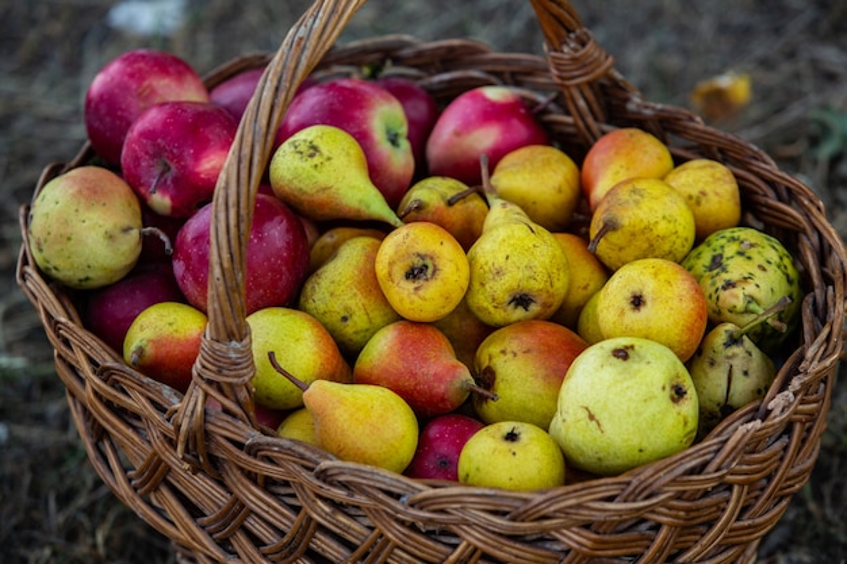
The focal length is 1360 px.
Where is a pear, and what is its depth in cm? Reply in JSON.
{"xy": [514, 265], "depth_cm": 66.6}
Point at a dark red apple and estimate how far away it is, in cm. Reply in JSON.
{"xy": [261, 256], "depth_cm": 68.2}
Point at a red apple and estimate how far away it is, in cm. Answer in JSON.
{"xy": [361, 125], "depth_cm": 76.1}
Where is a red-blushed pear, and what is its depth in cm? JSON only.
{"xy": [416, 367], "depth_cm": 65.3}
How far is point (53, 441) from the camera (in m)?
0.916
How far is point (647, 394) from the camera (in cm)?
60.1
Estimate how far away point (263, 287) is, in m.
0.686
